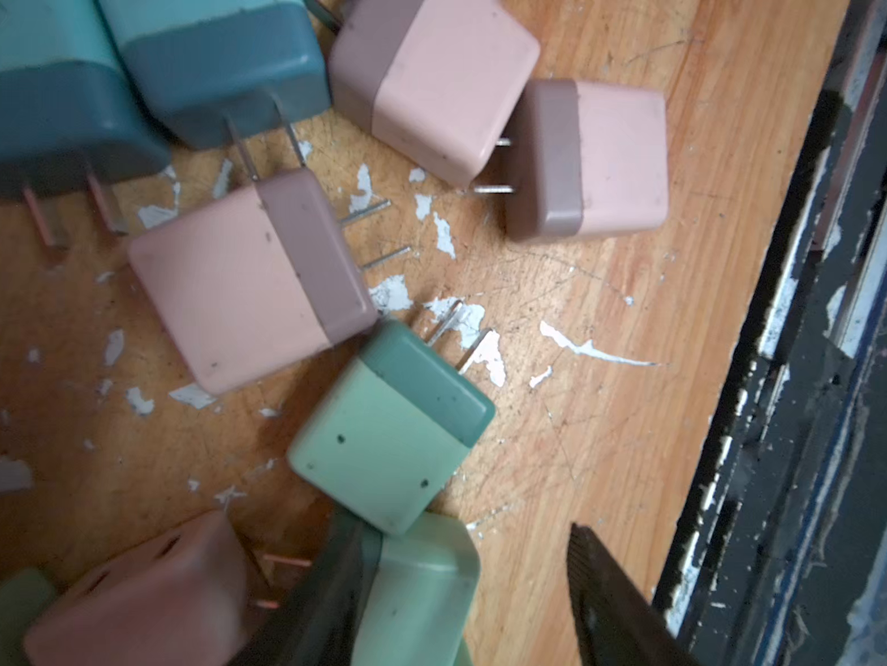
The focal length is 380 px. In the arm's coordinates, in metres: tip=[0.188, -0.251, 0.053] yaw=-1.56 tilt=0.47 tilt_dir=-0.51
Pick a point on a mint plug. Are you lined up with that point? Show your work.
Mint plug: pixel (417, 594)
Where the gripper would land: (433, 477)
Error right in the image: about -0.009 m
Error up in the image: about -0.020 m
Image right, in the arm's axes = (cos(yaw), sin(yaw)) = (cos(-1.56), sin(-1.56)) = (0.011, -1.000)
Image up, in the arm's axes = (-sin(yaw), cos(yaw)) = (1.000, 0.011)
Move = error right * image right + error up * image up = -0.009 * (0.011, -1.000) + (-0.020) * (1.000, 0.011) = (-0.020, 0.009) m
Target = tip + move = (0.188, -0.251) + (-0.020, 0.009) = (0.168, -0.242) m
Length of the move = sqrt((-0.020)^2 + 0.009^2) = 0.022 m
Lined up (within 0.02 m)? 0.022 >= 0.02, so no
